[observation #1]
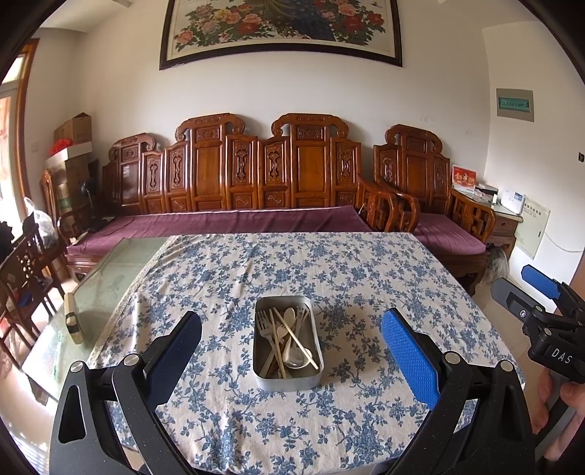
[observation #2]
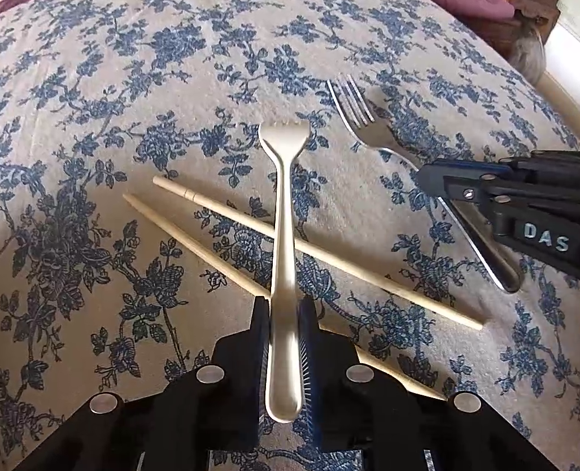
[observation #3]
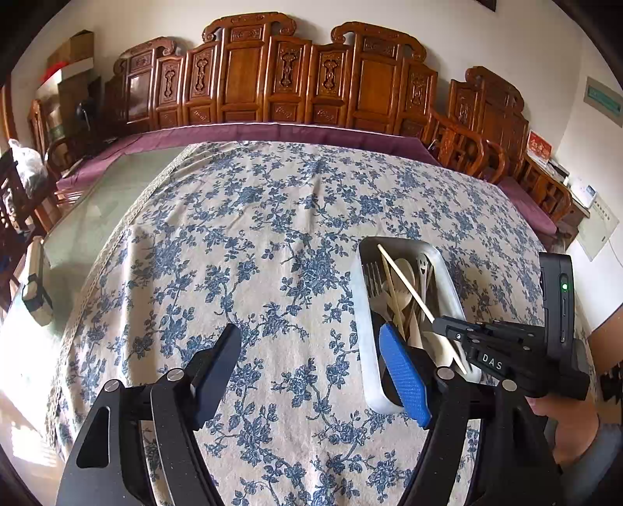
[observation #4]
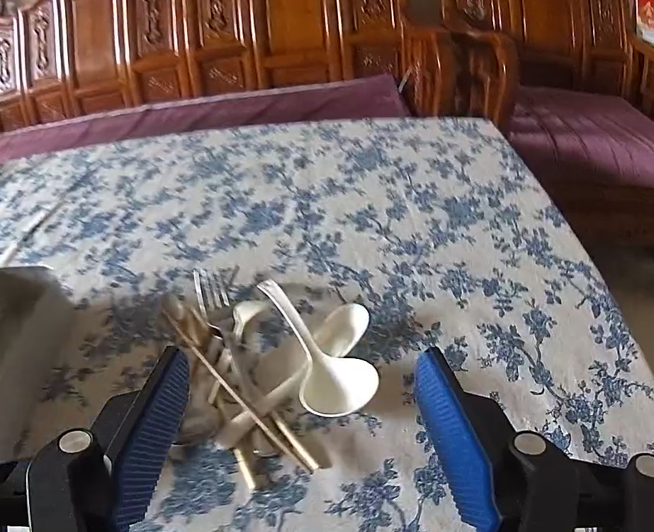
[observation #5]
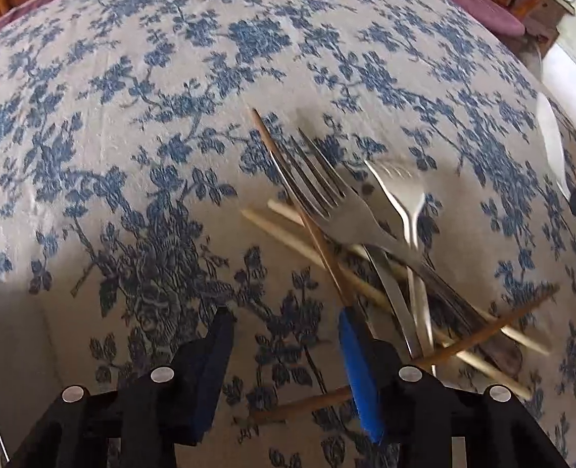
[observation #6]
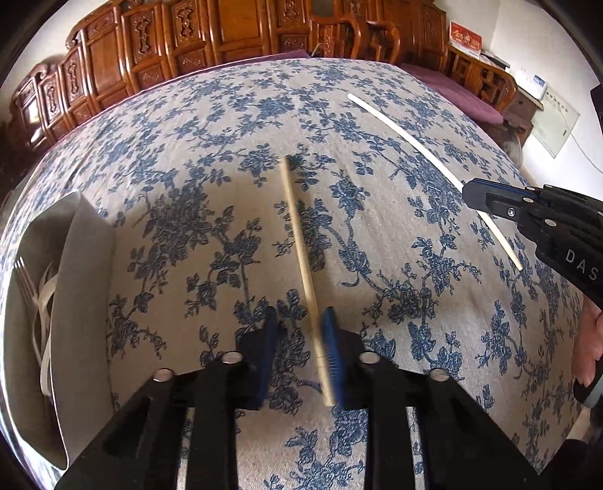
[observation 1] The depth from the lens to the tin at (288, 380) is 12.8 inches.
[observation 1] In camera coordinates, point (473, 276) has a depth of 45.1 inches.
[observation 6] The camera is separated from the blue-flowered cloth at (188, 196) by 7.0 inches.
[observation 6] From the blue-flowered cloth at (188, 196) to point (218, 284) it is 3.5 inches.
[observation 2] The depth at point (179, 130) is 8.0 inches.
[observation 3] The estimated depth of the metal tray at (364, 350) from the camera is 9.2 inches.
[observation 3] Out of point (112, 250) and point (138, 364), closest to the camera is point (138, 364).
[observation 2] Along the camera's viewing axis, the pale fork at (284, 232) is 5.8 inches out.
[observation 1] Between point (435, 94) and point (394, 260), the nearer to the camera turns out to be point (394, 260).
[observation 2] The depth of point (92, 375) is 5.2 inches.
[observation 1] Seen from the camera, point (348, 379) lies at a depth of 14.5 inches.
